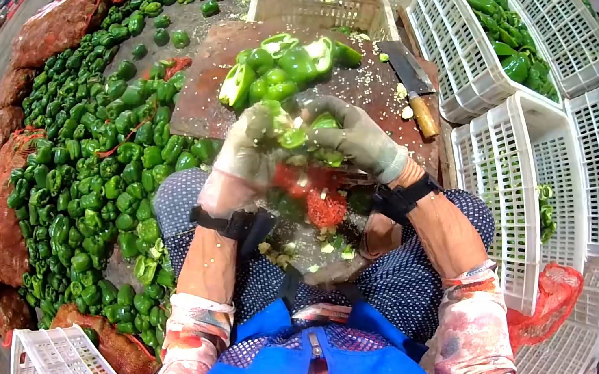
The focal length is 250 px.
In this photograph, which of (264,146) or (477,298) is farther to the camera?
(264,146)

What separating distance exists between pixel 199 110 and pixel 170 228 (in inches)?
9.39

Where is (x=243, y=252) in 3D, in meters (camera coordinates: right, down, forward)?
(-0.079, 0.091, 0.337)

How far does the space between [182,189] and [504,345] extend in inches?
17.03

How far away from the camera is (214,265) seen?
0.949 feet

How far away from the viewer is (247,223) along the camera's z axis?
1.058 ft

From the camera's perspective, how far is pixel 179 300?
0.274 m

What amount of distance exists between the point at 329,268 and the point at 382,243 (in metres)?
0.187

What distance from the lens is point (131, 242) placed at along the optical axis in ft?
2.050

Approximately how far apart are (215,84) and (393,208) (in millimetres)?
389

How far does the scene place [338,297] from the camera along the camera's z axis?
366 mm

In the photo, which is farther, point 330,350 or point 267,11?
point 267,11

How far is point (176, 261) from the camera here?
1.048 ft

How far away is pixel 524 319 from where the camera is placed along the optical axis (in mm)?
314

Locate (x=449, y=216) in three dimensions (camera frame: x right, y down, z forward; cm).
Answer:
(18.0, 3.2, 26.2)

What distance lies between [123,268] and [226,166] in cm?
70.1

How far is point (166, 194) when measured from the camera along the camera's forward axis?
1.004ft

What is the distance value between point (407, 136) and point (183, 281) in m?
0.445

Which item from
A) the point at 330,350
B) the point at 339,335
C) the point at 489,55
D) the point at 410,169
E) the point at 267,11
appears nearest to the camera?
the point at 330,350

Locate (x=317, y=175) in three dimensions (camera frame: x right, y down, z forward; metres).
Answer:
(0.031, -0.019, 0.428)

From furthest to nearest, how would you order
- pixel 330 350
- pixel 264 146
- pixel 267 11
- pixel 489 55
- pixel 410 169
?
1. pixel 267 11
2. pixel 489 55
3. pixel 264 146
4. pixel 410 169
5. pixel 330 350

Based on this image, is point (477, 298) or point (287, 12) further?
point (287, 12)

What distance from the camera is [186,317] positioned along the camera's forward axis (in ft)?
0.862
